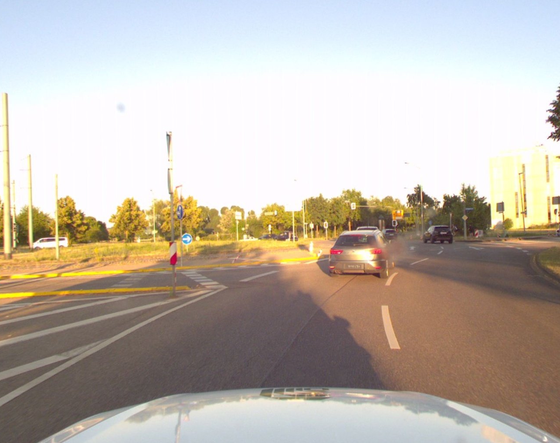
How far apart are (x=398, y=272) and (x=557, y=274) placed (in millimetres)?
4446

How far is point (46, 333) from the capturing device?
627 cm

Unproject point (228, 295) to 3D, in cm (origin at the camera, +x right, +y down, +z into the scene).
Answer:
(-117, 166, 964)

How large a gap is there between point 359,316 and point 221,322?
234cm

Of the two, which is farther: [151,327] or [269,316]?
[269,316]

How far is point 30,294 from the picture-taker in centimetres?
988

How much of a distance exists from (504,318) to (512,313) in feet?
1.23

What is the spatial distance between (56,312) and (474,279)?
10.3 m

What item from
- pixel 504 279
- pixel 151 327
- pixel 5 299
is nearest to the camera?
pixel 151 327

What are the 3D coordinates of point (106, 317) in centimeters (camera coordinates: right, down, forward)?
(-300, 163, 733)

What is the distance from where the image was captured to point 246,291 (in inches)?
400

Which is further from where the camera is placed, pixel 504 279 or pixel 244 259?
pixel 244 259

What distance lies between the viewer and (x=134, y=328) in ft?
21.2

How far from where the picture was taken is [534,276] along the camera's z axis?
480 inches

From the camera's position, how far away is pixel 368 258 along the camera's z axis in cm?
1162

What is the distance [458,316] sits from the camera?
7.11 m

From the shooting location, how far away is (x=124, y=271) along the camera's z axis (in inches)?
597

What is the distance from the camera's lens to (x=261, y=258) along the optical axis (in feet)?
67.7

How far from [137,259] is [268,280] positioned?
33.2 ft

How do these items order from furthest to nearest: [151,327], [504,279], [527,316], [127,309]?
[504,279] → [127,309] → [527,316] → [151,327]

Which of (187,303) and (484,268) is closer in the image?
(187,303)

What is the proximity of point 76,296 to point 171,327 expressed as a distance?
4347mm

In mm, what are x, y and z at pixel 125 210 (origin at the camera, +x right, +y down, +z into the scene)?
(-28013, -1971, 77321)
